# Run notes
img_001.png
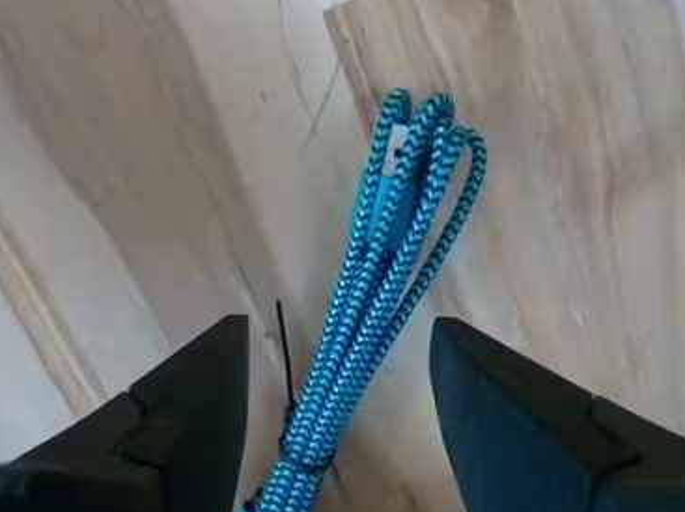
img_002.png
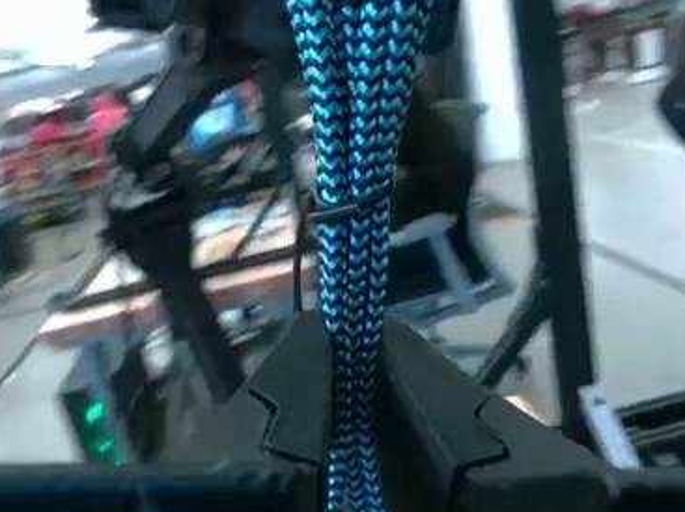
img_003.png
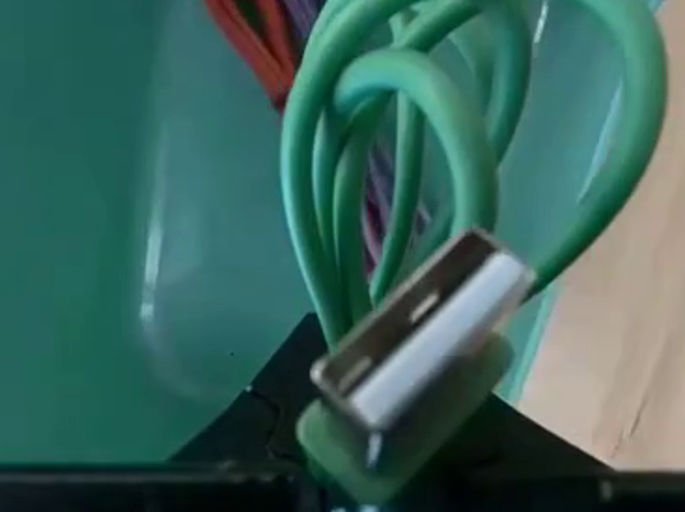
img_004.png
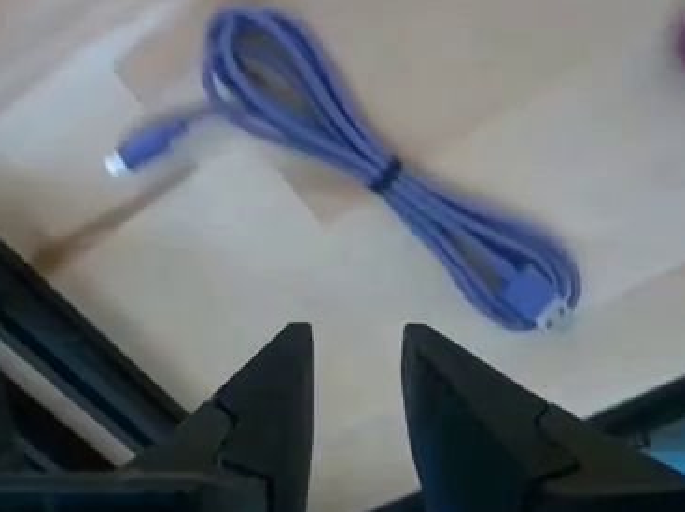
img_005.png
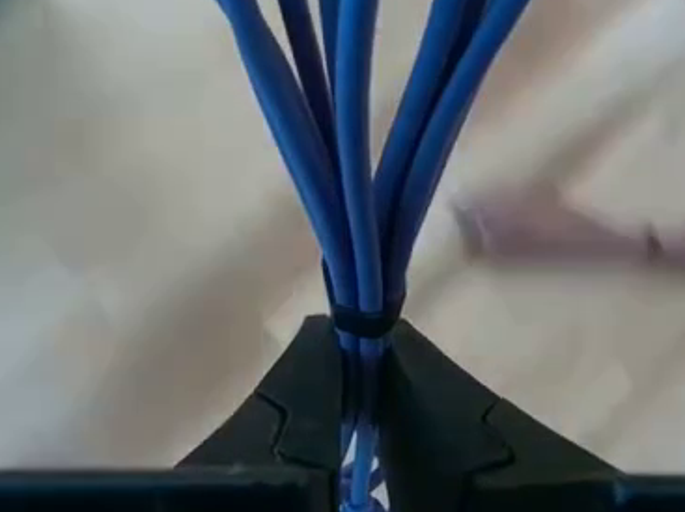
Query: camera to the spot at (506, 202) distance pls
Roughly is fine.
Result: 299 mm
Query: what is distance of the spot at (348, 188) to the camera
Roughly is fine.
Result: 86 mm
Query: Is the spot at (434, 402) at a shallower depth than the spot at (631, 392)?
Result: yep
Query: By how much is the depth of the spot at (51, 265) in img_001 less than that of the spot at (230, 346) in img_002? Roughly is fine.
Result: 485 mm
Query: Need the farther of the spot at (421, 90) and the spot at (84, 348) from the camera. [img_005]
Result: the spot at (84, 348)
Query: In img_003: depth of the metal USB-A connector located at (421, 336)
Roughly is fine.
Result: 59 mm
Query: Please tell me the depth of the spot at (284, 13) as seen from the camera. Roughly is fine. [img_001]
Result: 144 mm
